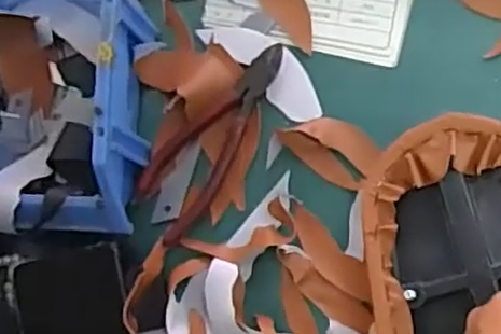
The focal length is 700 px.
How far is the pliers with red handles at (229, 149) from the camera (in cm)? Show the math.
Opposite edges: (276, 44), (164, 246)
Actual span: about 16.5 cm
Apparent span = sqrt((276 - 164)^2 + (246 - 44)^2) = 231 px
Distance = focal length * actual span / apparent span = 700 * 16.5 / 231 = 50.0 cm
